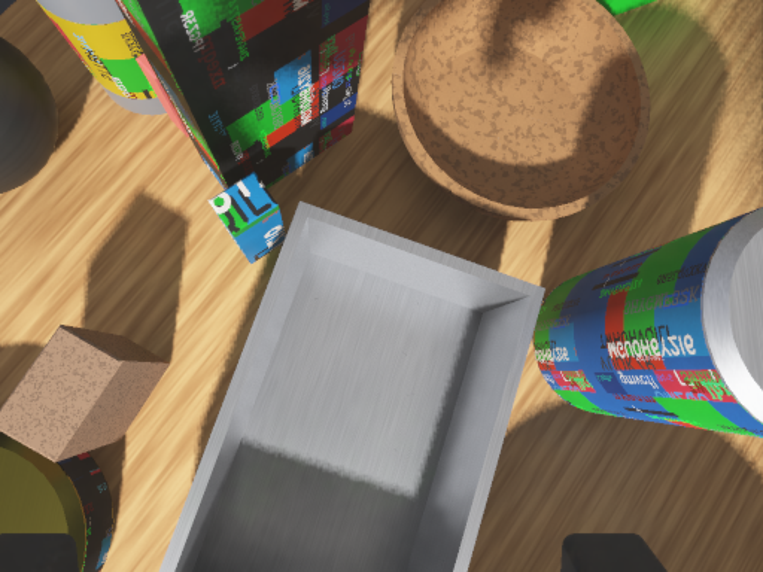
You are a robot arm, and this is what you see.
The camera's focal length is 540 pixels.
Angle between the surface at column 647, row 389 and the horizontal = 90 deg
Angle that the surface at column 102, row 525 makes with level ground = 90 deg
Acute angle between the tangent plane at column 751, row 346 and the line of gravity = 90 deg
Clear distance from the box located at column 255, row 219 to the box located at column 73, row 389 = 5.5 cm
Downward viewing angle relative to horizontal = 79 deg
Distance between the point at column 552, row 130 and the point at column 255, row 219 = 15.8 cm
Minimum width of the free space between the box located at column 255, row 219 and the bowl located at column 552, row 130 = 6.3 cm
